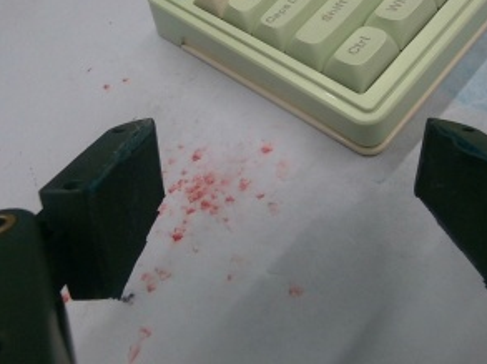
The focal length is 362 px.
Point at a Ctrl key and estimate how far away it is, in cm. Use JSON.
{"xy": [359, 47], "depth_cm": 12.5}
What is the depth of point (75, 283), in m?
0.076
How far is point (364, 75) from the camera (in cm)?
12.3
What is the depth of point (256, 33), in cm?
14.8
